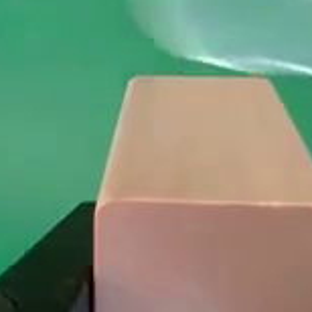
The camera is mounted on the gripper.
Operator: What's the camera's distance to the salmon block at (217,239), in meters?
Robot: About 0.08 metres
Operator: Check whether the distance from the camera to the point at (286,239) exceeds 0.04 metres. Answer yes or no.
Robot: Yes
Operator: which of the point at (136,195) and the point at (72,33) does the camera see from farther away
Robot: The point at (72,33)
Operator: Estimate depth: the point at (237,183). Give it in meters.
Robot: About 0.08 metres
